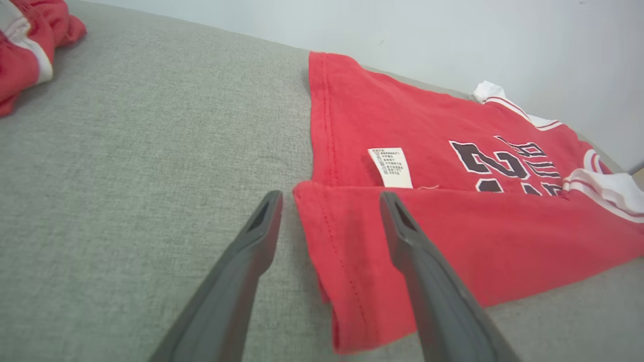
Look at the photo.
Q1. Depth of pixel (280, 34) from the viewer? A rough figure will do. Write numbers in words.
A1. Forty-six centimetres

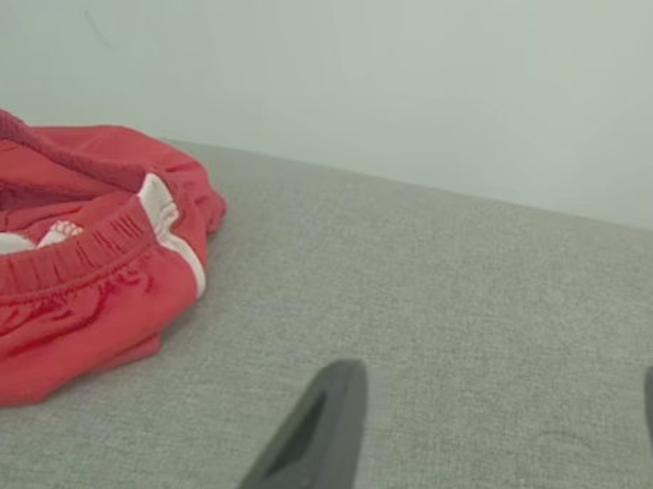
Q2. Depth of pixel (59, 433) from the viewer? A rough figure will do. Write numbers in words.
A2. Twenty-four centimetres

